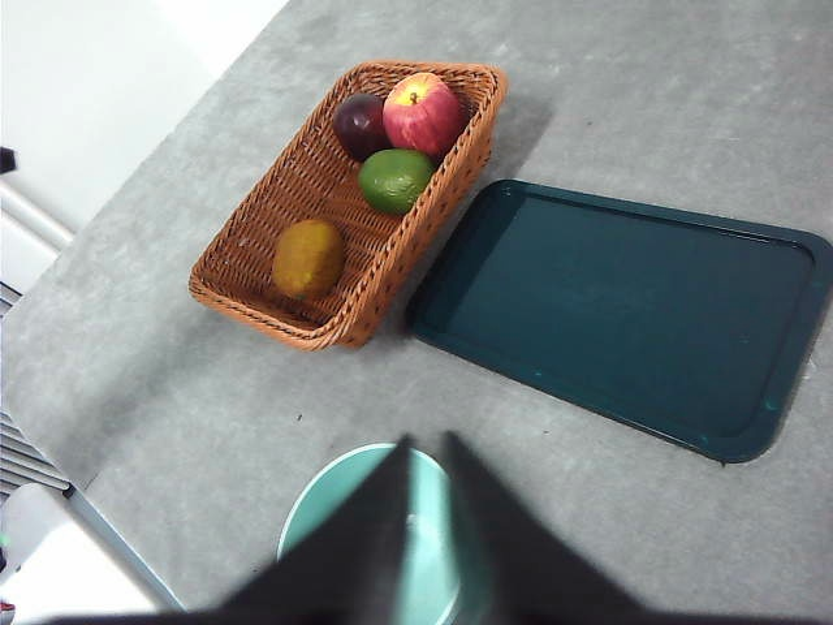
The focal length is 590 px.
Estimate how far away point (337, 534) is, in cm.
8.2
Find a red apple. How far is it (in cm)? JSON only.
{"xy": [423, 113], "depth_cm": 48.4}
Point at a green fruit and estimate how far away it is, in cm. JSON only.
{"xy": [397, 177], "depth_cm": 47.9}
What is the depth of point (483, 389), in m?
0.415
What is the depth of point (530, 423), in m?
0.389
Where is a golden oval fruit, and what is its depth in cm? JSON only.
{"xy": [309, 258], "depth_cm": 47.8}
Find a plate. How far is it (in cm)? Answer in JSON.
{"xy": [625, 314], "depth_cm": 39.8}
